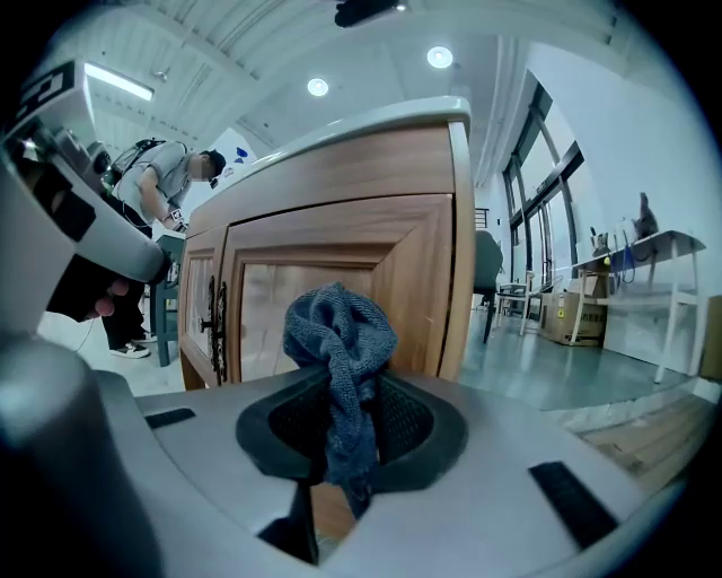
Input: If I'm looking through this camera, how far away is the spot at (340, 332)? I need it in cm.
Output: 10.0 cm from the camera.
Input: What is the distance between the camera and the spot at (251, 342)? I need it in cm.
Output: Estimated at 17.3 cm.
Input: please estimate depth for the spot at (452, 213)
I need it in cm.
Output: 9.3 cm, roughly.
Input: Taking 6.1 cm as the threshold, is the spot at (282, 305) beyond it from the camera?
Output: Yes.
